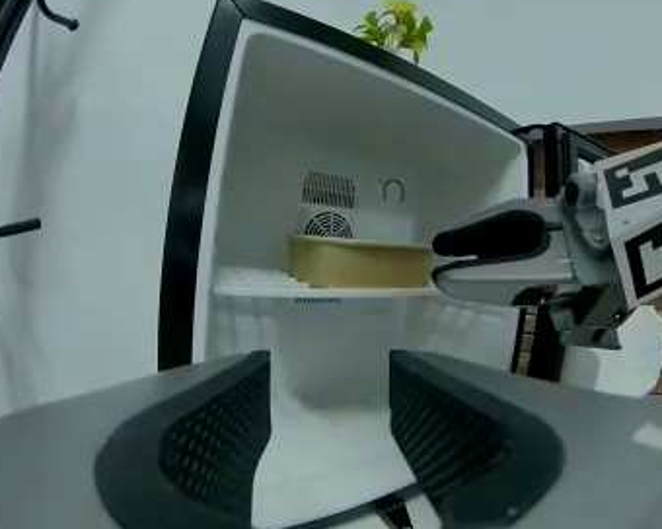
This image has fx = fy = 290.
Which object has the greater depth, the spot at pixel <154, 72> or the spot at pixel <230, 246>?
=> The spot at pixel <154, 72>.
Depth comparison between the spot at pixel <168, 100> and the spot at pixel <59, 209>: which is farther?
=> The spot at pixel <168, 100>.
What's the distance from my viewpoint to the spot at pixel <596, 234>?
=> 15.3 cm.
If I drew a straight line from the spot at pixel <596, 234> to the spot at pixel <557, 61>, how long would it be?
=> 81.8 cm.
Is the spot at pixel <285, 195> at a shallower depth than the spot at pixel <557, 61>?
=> Yes.
